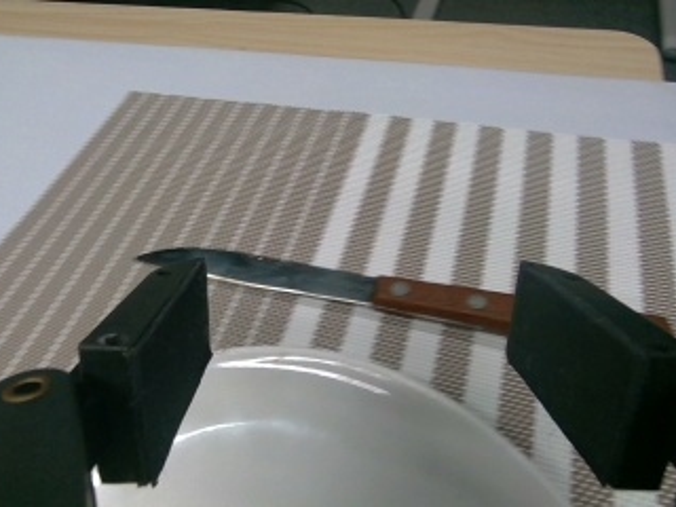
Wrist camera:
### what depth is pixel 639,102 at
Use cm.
I'd say 23.6 cm.

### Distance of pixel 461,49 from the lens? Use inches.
About 12.3 in.

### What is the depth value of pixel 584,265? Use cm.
The camera is 18.3 cm from pixel 584,265.

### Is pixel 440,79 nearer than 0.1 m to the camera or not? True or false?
false

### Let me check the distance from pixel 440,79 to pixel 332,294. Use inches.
About 5.9 in.

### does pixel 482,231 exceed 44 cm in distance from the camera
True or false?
false

